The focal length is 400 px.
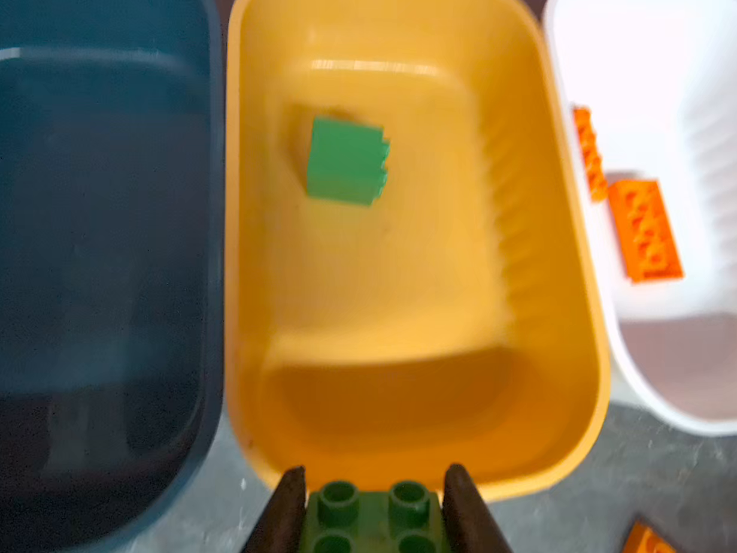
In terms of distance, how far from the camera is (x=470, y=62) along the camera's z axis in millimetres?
253

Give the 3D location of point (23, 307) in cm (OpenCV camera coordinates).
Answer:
(-17.1, 1.4, 20.4)

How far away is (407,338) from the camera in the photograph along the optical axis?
9.12 inches

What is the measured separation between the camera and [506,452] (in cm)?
18.9

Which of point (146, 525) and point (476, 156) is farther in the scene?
point (476, 156)

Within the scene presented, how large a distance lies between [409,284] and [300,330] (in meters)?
0.07

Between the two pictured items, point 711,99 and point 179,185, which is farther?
point 711,99

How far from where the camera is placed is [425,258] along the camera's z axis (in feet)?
0.80

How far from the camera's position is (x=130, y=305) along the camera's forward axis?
21.1 centimetres

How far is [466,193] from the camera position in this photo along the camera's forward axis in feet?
0.84

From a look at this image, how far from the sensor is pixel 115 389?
203 mm

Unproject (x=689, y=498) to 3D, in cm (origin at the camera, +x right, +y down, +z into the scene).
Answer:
(19.2, 12.4, 24.4)

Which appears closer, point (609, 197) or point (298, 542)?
point (298, 542)

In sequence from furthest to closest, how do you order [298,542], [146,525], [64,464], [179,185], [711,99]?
1. [711,99]
2. [179,185]
3. [64,464]
4. [146,525]
5. [298,542]

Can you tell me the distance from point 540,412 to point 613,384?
0.04m

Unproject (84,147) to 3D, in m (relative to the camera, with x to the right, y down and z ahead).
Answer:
(-0.157, -0.067, 0.223)

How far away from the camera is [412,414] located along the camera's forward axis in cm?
22.3

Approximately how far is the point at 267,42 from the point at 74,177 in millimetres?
125

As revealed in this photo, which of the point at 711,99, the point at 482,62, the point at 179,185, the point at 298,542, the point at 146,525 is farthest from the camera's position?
the point at 711,99

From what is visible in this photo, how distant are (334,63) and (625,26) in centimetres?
20.0

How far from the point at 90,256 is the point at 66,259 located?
0.01 m

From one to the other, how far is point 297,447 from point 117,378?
96 mm

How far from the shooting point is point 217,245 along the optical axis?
0.16 meters
